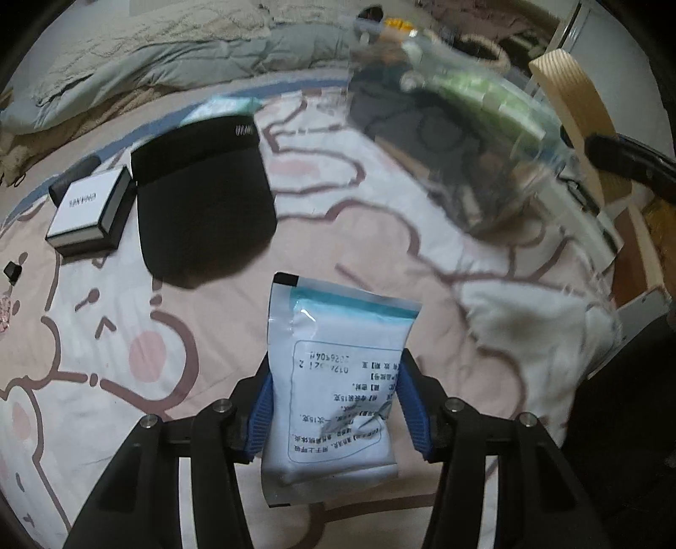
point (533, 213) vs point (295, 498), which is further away point (533, 213)
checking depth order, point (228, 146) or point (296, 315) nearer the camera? point (296, 315)
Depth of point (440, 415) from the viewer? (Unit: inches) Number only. 2.8
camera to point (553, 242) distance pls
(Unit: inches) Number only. 12.3
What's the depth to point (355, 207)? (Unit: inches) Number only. 10.9
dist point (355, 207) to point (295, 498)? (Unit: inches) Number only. 10.5
